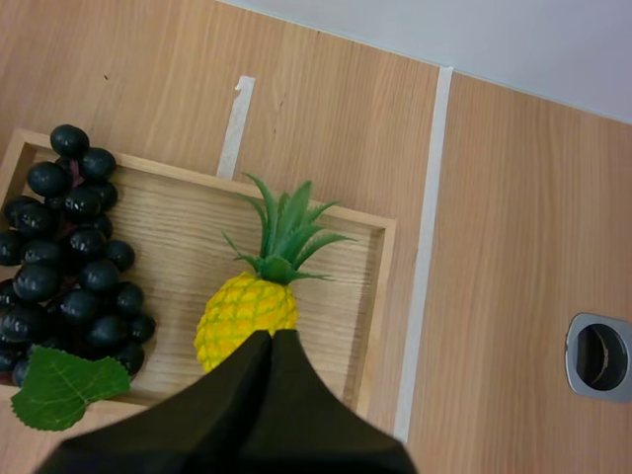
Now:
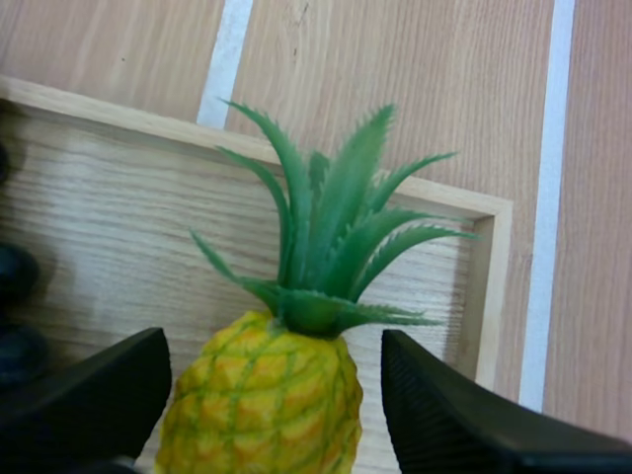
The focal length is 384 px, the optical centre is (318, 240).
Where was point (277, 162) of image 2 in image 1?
[262, 198]
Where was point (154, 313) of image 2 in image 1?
[194, 281]
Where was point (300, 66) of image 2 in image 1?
[277, 139]
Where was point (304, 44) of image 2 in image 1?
[280, 126]
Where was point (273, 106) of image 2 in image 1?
[261, 163]
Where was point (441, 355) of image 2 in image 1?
[356, 308]
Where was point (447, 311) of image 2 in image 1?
[361, 283]
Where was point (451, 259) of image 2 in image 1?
[364, 253]
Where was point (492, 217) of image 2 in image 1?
[384, 229]
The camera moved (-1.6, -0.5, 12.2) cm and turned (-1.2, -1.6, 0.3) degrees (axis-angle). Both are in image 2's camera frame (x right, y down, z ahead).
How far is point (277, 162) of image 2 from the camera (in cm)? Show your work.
Same point in image 1: (262, 198)
Lens distortion: small
With the camera's turn undone = (262, 198) rotated by (1.2, 1.6, -0.3) degrees = (273, 190)
Parallax in y = 190 − 162 = 28 px
Pixels from centre = 190 − 240 = -50 px
Depth = (focal length × move down − pixels from centre × move ahead) / parallax = (384 × (-0.5) − (-50) × 12.2) / 28 = (-192 − (-610)) / 28 = 418 / 28 = 14.9 cm
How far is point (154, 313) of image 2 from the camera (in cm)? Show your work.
Same point in image 1: (194, 281)
Lens distortion: small
With the camera's turn undone = (194, 281) rotated by (1.2, 1.6, -0.3) degrees = (206, 273)
Parallax in x = 206 − 154 = 52 px
Pixels from centre = 206 − 318 = -112 px
Depth = (focal length × move right − pixels from centre × move ahead) / parallax = (384 × (-1.6) − (-112) × 12.2) / 52 = (-614.4 − (-1366.4)) / 52 = 752 / 52 = 14.5 cm
